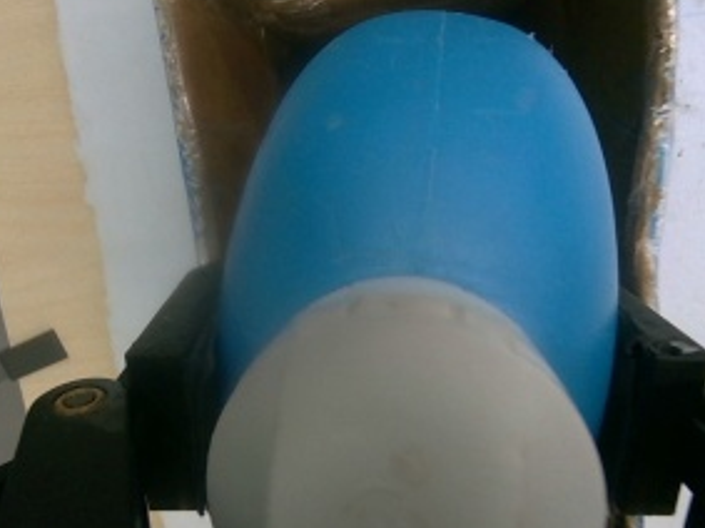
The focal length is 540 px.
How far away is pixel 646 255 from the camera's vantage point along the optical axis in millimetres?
119

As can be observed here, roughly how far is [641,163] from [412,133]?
0.064 metres

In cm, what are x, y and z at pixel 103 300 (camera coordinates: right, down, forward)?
(-15.3, 2.2, 32.6)

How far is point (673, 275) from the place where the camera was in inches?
11.19

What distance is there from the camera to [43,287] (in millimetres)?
327

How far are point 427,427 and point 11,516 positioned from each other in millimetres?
42

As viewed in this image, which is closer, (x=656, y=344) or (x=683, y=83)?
(x=656, y=344)

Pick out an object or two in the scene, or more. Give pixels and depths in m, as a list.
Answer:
- white cap (407, 419): 0.056 m
- blue bottle (432, 185): 0.074 m

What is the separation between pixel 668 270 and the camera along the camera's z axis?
0.931ft

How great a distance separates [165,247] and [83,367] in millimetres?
106

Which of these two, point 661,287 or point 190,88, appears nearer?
point 190,88

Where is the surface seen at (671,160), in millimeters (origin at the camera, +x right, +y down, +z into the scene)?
(158, -51, 272)

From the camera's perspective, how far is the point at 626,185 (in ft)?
0.393

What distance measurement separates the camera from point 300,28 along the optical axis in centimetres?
18.7

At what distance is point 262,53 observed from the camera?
17.3 centimetres

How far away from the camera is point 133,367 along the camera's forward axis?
2.80 inches

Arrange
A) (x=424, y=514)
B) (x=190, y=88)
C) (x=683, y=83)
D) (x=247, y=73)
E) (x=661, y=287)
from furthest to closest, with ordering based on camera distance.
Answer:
(x=661, y=287)
(x=683, y=83)
(x=247, y=73)
(x=190, y=88)
(x=424, y=514)

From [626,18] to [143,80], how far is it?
0.241 meters
